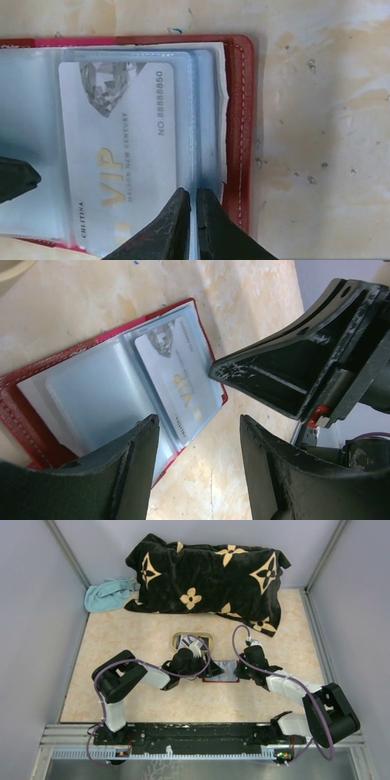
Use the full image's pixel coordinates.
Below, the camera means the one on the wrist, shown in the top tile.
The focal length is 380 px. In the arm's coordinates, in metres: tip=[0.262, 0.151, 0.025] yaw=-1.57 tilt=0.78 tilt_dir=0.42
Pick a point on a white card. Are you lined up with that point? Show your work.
White card: at (117, 140)
Spot straight below the gripper: (206, 186)
Offset right in the picture ≈ -0.033 m
Offset up in the picture ≈ 0.020 m
Picture right, in the arm's axes = (cos(yaw), sin(yaw)) = (cos(-1.57), sin(-1.57)) = (0.001, -1.000)
Picture up, in the arm's axes = (-sin(yaw), cos(yaw)) = (1.000, 0.001)
Move = offset right × picture right + offset up × picture up = -0.033 × (0.001, -1.000) + 0.020 × (1.000, 0.001) = (0.020, 0.033) m
New position = tip + move = (0.262, 0.151) + (0.020, 0.033) = (0.282, 0.184) m
Length of the move = √(0.020² + 0.033²) = 0.039 m
Lined up (within 0.02 m)? 0.039 ≥ 0.02, so no
